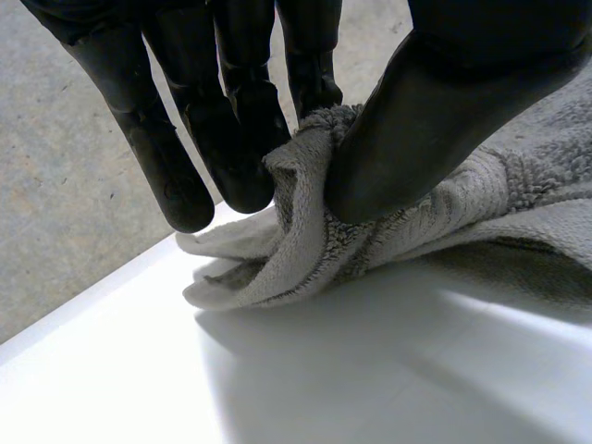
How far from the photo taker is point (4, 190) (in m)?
0.50

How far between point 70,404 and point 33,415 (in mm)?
41

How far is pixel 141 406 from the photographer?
25.4 cm

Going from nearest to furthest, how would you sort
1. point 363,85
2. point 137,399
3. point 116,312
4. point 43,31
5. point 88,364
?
point 137,399
point 88,364
point 116,312
point 43,31
point 363,85

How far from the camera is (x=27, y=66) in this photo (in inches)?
19.61

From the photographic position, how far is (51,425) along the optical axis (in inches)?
11.15

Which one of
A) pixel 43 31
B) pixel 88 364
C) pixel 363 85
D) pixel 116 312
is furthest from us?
pixel 363 85

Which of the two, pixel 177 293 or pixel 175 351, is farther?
pixel 177 293

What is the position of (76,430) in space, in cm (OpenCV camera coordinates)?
(-16.1, 15.1, 26.3)

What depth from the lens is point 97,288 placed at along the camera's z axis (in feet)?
1.74

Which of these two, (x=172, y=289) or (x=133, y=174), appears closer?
(x=172, y=289)

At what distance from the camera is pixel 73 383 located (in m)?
0.33

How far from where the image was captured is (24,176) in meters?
0.51

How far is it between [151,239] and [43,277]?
0.16 m

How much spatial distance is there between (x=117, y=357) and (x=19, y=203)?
33.1 centimetres

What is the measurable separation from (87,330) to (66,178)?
246 mm

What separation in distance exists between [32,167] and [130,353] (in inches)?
14.02

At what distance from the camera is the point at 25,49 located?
1.625 ft

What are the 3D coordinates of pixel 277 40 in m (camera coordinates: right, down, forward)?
(-0.033, -0.325, 0.635)

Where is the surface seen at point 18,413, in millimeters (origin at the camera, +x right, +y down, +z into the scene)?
(-250, 168, 323)

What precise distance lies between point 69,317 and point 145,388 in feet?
0.91

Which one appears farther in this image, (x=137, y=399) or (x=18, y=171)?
(x=18, y=171)

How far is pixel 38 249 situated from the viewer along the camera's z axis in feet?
1.73
